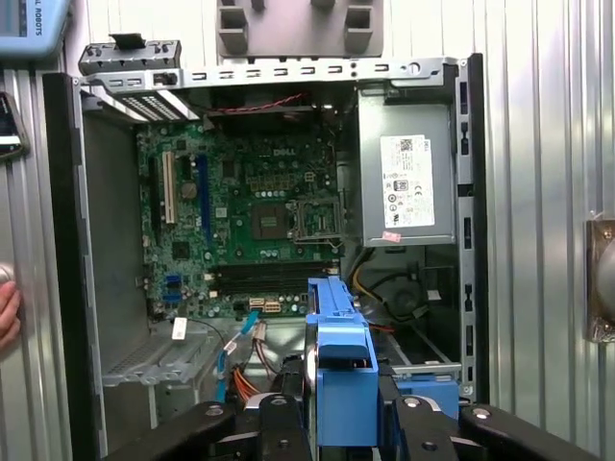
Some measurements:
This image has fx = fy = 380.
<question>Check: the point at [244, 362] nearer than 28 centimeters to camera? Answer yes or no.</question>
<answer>No</answer>
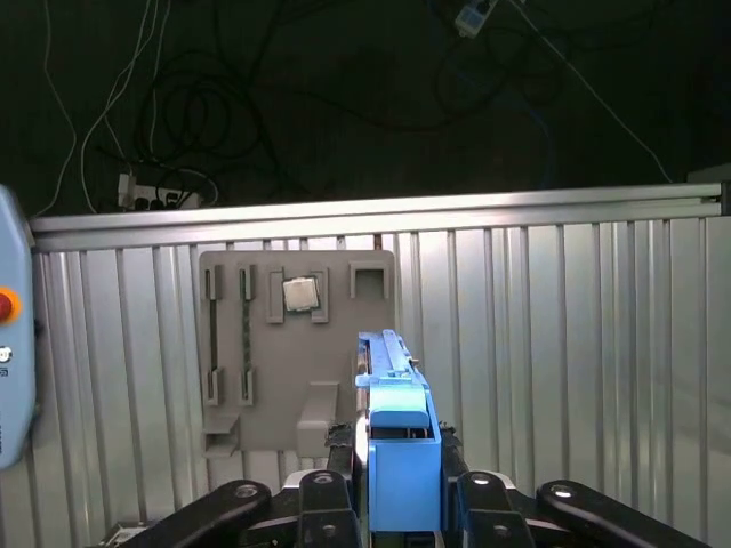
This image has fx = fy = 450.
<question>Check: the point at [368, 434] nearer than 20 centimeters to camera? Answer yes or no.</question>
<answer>Yes</answer>
